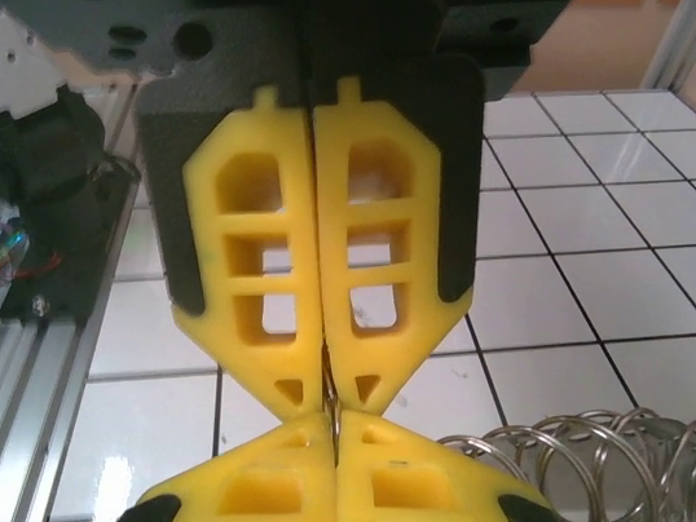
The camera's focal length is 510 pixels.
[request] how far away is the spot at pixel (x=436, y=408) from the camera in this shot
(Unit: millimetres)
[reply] Approximately 367 millimetres
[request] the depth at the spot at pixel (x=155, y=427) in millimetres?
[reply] Approximately 346 millimetres
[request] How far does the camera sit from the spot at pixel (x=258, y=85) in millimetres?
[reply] Approximately 78 millimetres
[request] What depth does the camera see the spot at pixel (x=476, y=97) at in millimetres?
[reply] Approximately 79 millimetres
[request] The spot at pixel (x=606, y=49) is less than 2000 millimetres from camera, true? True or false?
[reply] True
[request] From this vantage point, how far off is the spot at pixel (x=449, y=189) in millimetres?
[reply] Approximately 84 millimetres
